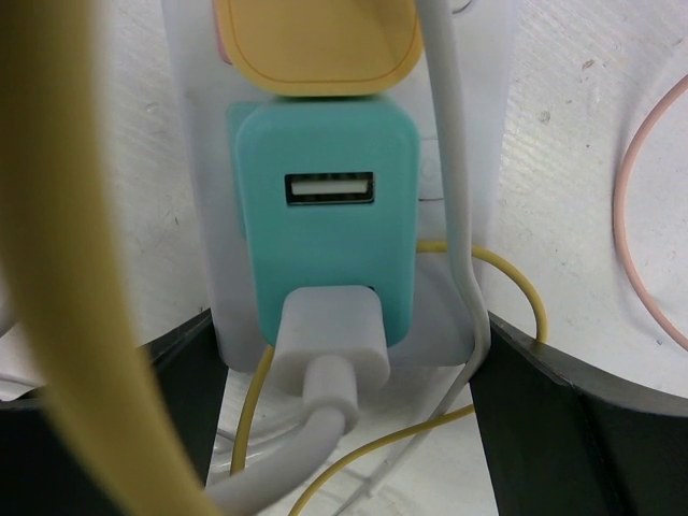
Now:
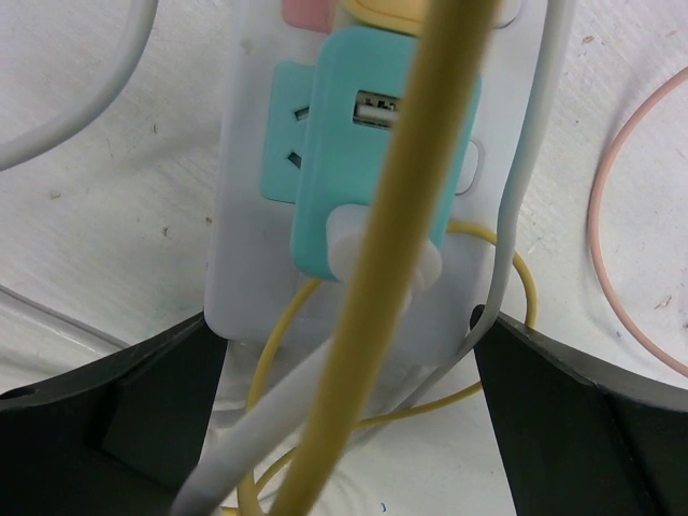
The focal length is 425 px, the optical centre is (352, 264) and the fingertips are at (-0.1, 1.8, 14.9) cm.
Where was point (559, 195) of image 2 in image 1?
[578, 219]
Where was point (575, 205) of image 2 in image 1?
[597, 227]
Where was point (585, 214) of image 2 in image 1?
[610, 234]
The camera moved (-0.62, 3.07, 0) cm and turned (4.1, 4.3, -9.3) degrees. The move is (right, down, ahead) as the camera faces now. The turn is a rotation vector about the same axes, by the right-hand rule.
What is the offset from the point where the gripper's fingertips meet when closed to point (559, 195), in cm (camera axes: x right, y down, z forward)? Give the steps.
Match in image 1: (578, 219)
Lens distortion: small
With the camera's turn undone = (578, 219) rotated by (-4.1, -4.3, 9.3) degrees = (540, 284)
Disparity in y = 284 - 195 = 89 px
Pixels from centre = 284 - 264 = 20 px
Depth = (focal length * move down - pixels from centre * move ahead) / disparity = (425 * 3.07 - 20 * 0) / 89 = (1304.75 - 0) / 89 = 1304.75 / 89 = 14.7 cm
Right of the camera = (x - centre x) * depth / focal length = (559 - 352) * 14.7 / 425 = 7.2 cm
Down from the camera = (y - centre y) * depth / focal length = (195 - 264) * 14.7 / 425 = -2.4 cm
From the fingertips = (right, down, depth) - fingertips = (7.2, -2.4, 14.7) - (-0.1, 1.8, 14.9) = (7.3, -4.2, -0.2) cm
Would closing now pinch that exact spot? no
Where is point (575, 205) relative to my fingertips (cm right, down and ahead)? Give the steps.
Match in image 1: (597, 227)
Lens distortion: small
With the camera's turn undone = (597, 227) rotated by (-4.1, -4.3, 9.3) degrees = (556, 294)
Disparity in y = 294 - 205 = 89 px
Pixels from centre = 294 - 264 = 30 px
Depth = (focal length * move down - pixels from centre * move ahead) / disparity = (425 * 3.07 - 30 * 0) / 89 = (1304.75 - 0) / 89 = 1304.75 / 89 = 14.7 cm
Right of the camera = (x - centre x) * depth / focal length = (575 - 352) * 14.7 / 425 = 7.7 cm
Down from the camera = (y - centre y) * depth / focal length = (205 - 264) * 14.7 / 425 = -2.0 cm
From the fingertips = (right, down, depth) - fingertips = (7.7, -2.0, 14.7) - (-0.1, 1.8, 14.9) = (7.8, -3.8, -0.2) cm
Would closing now pinch that exact spot? no
